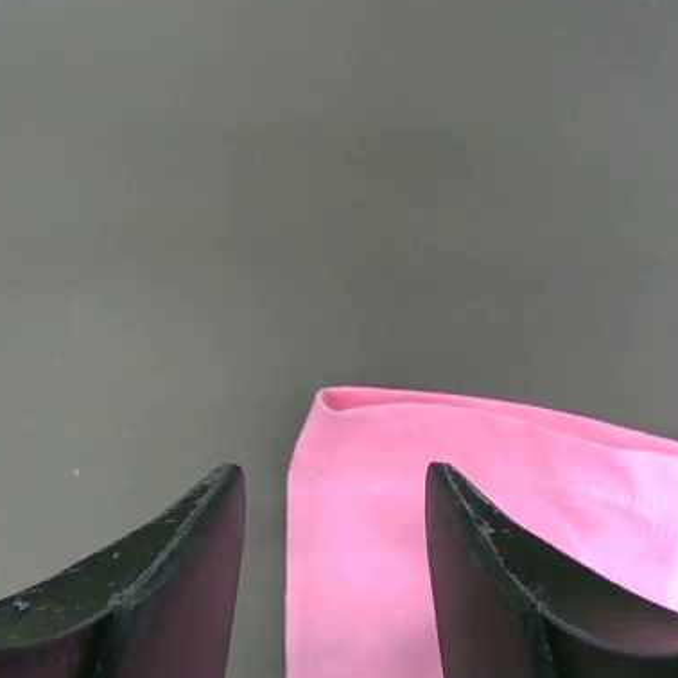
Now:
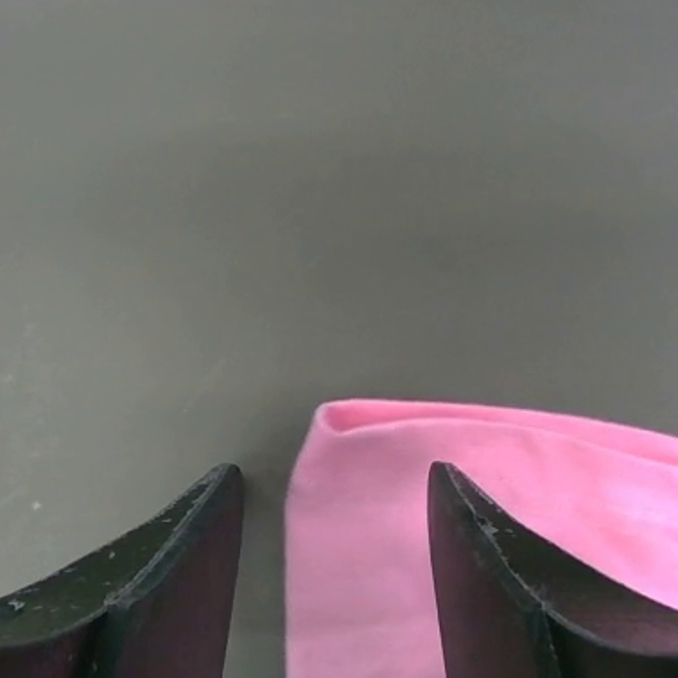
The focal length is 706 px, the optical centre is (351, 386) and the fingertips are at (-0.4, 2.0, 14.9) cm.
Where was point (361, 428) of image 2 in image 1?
[352, 409]
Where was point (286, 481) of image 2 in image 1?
[288, 458]
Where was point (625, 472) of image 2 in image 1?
[571, 452]
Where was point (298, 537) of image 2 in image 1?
[298, 513]
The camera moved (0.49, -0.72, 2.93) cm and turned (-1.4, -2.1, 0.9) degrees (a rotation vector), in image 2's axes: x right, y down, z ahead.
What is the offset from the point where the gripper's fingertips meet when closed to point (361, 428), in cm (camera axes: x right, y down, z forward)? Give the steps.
In image 1: (352, 409)
Lens distortion: small
Corrected for the turn = (352, 409) rotated by (1.4, 2.1, -0.9) degrees = (378, 392)
Parallax in y = 392 - 428 = -36 px
Pixels from centre = 392 - 386 = 6 px
Depth = (focal length * move down - pixels from centre * move ahead) / parallax = (706 * (-0.72) - 6 * 2.93) / (-36) = (-508.32 - 17.58) / (-36) = -525.9 / (-36) = 14.6 cm
Right of the camera = (x - centre x) * depth / focal length = (361 - 351) * 14.6 / 706 = 0.2 cm
Down from the camera = (y - centre y) * depth / focal length = (428 - 386) * 14.6 / 706 = 0.9 cm
From the fingertips = (right, down, depth) - fingertips = (0.2, 0.9, 14.6) - (-0.4, 2.0, 14.9) = (0.6, -1.1, -0.3) cm
Between the fingers? maybe
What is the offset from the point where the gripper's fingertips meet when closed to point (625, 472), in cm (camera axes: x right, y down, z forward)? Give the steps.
In image 1: (571, 452)
Lens distortion: small
Corrected for the turn = (571, 452) rotated by (1.4, 2.1, -0.9) degrees = (600, 432)
Parallax in y = 432 - 472 = -40 px
Pixels from centre = 432 - 386 = 46 px
Depth = (focal length * move down - pixels from centre * move ahead) / parallax = (706 * (-0.72) - 46 * 2.93) / (-40) = (-508.32 - 134.78) / (-40) = -643.1 / (-40) = 16.1 cm
Right of the camera = (x - centre x) * depth / focal length = (625 - 351) * 16.1 / 706 = 6.2 cm
Down from the camera = (y - centre y) * depth / focal length = (472 - 386) * 16.1 / 706 = 2.0 cm
From the fingertips = (right, down, depth) - fingertips = (6.2, 2.0, 16.1) - (-0.4, 2.0, 14.9) = (6.6, 0.0, 1.2) cm
Between the fingers? no
